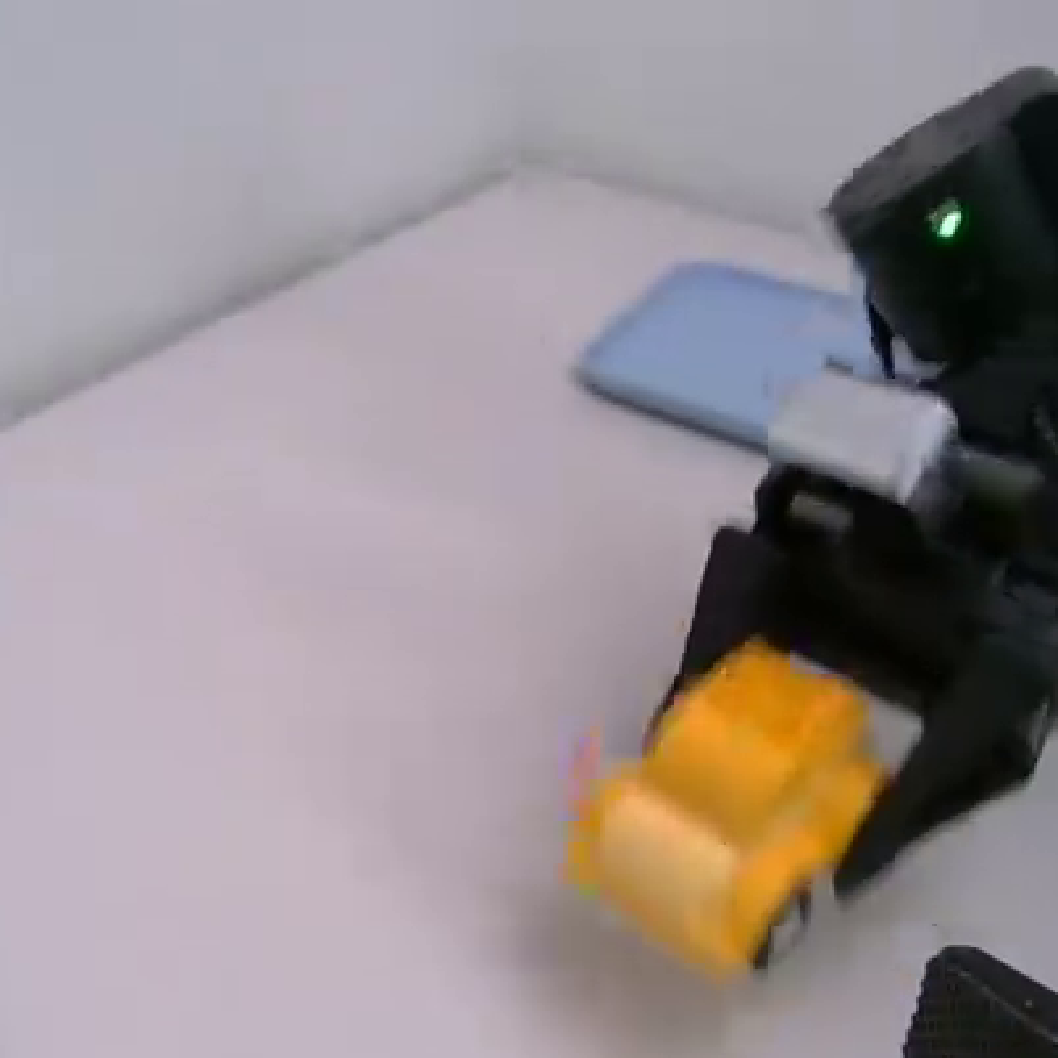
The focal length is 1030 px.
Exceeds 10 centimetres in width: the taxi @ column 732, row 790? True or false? false
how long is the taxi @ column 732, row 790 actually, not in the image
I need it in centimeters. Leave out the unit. 8.4
